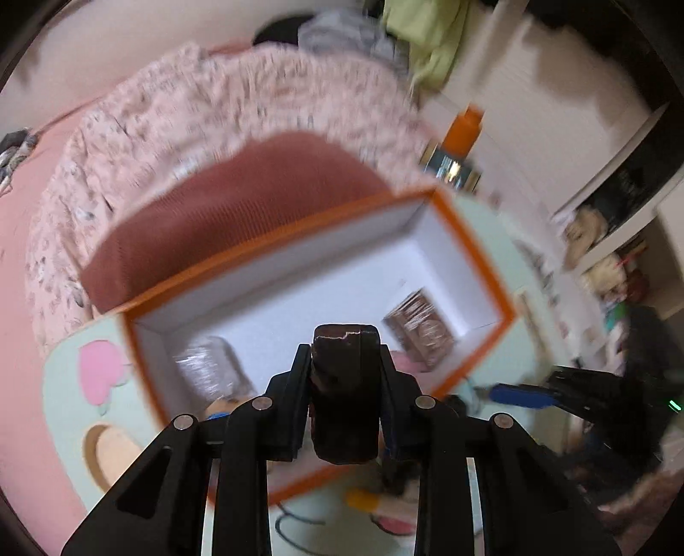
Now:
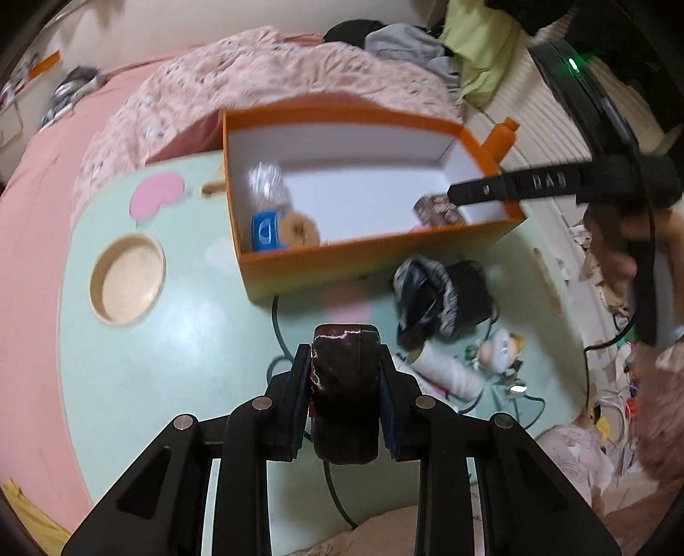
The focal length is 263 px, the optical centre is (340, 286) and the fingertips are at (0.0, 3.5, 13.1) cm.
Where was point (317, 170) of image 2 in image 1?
[260, 303]
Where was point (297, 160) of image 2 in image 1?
[238, 296]
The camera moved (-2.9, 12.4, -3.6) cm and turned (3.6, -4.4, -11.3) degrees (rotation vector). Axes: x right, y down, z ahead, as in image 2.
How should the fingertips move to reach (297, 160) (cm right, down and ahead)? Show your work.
Same point in image 1: (238, 296)
Lens distortion: too large to triangulate
Estimated depth ≈ 22.6 cm
Right of the camera ≈ -4.1 cm
Down from the camera ≈ -11.9 cm
Offset = (right, down, depth) - fingertips = (-4.1, -11.9, 22.6) - (0.0, 3.5, 13.1) = (-4.1, -15.4, 9.5) cm
If I closed now, would that point be between the fingertips? no
